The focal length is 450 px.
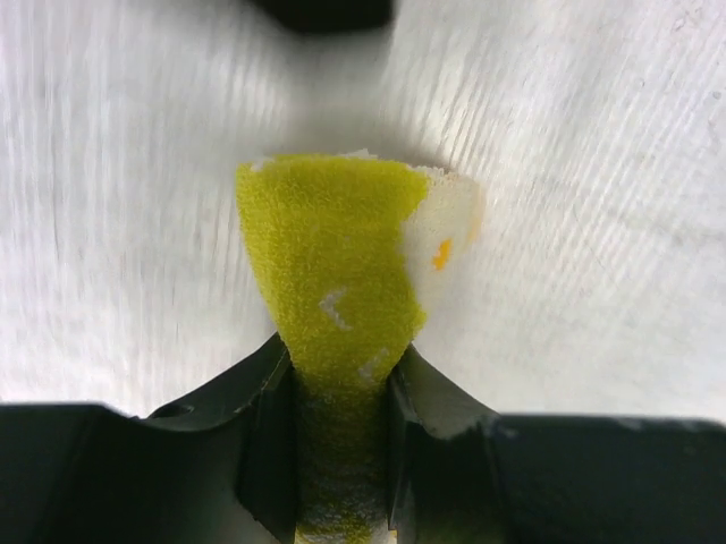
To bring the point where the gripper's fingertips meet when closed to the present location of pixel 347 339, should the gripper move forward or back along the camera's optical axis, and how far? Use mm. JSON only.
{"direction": "back", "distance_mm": 55}

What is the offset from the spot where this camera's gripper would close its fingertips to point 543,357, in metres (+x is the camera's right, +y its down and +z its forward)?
(0.078, 0.015, 0.028)

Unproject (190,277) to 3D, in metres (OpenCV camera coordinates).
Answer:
(-0.058, 0.000, 0.151)

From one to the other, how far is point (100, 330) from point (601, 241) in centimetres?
18.0

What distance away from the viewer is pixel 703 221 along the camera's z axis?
0.511 feet

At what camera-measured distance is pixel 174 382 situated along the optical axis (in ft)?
0.557

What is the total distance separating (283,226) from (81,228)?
0.289ft

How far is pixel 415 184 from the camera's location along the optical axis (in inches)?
3.66

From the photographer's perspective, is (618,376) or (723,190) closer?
(723,190)

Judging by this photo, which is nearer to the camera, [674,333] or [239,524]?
[239,524]

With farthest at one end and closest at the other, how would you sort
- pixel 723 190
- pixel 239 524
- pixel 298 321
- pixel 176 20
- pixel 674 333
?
pixel 674 333 → pixel 723 190 → pixel 176 20 → pixel 298 321 → pixel 239 524

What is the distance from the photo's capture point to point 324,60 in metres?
0.125

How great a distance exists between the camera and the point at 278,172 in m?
0.092

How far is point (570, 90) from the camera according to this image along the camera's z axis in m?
0.133

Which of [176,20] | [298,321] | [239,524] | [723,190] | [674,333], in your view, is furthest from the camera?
[674,333]

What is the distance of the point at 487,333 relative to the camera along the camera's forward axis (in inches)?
6.70

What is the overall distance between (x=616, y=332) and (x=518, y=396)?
0.046 metres

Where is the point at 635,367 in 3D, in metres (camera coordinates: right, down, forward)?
(0.115, 0.038, 0.184)

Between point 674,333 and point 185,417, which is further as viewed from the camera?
point 674,333

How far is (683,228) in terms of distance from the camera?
0.513 feet

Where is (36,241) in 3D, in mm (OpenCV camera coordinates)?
(-104, -11, 141)

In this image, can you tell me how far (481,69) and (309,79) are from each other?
0.164 feet

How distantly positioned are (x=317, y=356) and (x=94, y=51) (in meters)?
0.103

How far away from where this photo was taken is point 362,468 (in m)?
0.101

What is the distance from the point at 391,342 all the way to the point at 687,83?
0.408 feet

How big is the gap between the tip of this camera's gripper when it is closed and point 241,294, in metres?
0.039

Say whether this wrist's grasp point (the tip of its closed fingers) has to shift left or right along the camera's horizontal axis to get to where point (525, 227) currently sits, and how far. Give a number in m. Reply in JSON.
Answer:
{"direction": "right", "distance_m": 0.061}
